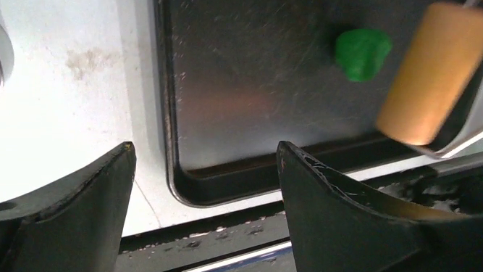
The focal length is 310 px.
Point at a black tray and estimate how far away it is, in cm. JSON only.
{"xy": [227, 103], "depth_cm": 26.7}
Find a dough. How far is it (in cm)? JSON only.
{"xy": [363, 52], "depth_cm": 25.6}
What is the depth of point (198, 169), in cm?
28.5
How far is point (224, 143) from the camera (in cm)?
28.2
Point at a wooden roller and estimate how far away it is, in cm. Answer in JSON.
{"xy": [436, 80], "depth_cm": 20.8}
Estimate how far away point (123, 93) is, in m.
0.233
